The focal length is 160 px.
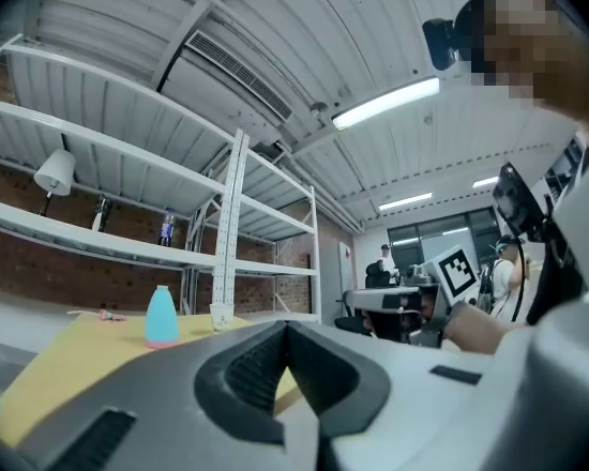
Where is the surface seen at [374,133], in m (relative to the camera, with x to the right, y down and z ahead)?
(1.139, -1.467, 1.970)

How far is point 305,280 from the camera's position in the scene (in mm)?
2457

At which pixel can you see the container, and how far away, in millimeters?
(161, 317), 270 millimeters

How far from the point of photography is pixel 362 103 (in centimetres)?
126.1

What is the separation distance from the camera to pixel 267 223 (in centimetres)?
138.6

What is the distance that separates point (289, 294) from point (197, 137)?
1999 millimetres

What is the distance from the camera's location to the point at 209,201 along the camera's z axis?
1041 mm

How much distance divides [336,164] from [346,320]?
2449 millimetres

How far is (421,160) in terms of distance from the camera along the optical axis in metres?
2.360

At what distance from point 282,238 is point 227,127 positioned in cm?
141.4

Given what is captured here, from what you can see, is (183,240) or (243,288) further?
(243,288)

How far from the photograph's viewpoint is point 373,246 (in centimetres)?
484.0

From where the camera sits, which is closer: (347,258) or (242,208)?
(242,208)

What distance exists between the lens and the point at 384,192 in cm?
317.5

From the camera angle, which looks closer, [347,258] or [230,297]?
[230,297]

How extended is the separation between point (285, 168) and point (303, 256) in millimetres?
1370

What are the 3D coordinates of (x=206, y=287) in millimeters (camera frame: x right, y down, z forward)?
(-772, 452, 1263)

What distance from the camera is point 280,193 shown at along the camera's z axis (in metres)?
1.674
